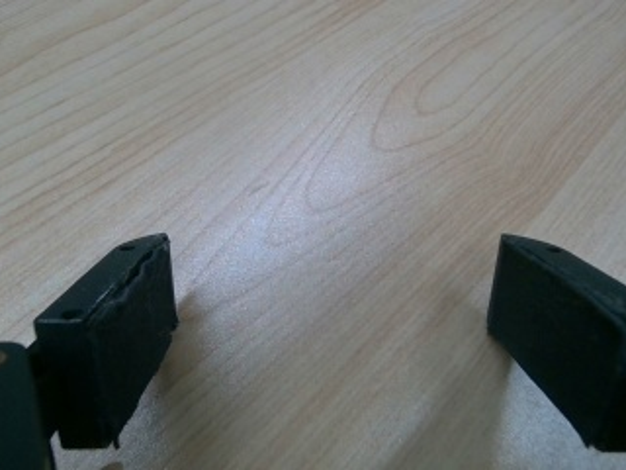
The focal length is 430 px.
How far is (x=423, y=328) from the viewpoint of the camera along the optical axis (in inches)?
4.06

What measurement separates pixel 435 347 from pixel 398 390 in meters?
0.014

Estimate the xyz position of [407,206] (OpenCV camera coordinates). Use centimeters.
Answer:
(2.6, -0.8, 12.0)

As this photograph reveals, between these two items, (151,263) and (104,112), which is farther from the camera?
(104,112)

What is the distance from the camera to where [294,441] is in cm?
9.0

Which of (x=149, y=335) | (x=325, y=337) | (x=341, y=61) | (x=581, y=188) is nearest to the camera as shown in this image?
(x=149, y=335)

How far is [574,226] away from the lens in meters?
0.119

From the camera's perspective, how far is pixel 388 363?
3.89 inches

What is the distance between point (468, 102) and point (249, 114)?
0.233 feet

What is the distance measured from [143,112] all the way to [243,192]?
0.046 metres

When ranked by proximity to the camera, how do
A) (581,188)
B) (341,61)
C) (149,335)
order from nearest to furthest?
(149,335) < (581,188) < (341,61)

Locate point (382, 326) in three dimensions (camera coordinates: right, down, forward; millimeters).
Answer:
(16, 22, 103)

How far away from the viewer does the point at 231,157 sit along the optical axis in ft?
0.414

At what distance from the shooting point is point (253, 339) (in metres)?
0.100

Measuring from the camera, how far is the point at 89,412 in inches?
2.41

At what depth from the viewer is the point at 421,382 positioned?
97mm

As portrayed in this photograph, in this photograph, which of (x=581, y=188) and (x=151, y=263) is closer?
(x=151, y=263)

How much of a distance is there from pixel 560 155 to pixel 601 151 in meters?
0.013

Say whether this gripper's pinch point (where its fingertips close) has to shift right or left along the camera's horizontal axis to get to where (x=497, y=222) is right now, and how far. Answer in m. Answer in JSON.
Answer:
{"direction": "right", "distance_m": 0.047}

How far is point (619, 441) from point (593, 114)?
0.358ft

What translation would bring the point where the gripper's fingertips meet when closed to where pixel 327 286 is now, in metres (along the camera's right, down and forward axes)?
(0.000, 0.005, -0.007)

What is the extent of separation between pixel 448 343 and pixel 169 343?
0.065 m

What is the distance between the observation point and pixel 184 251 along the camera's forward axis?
11.1 cm

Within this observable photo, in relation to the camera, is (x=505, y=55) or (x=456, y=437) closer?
(x=456, y=437)

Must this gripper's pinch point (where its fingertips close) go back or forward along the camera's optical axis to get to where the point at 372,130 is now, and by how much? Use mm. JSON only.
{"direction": "forward", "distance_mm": 19}

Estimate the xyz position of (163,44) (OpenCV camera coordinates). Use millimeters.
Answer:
(-54, -69, 150)

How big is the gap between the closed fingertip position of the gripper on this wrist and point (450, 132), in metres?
0.059
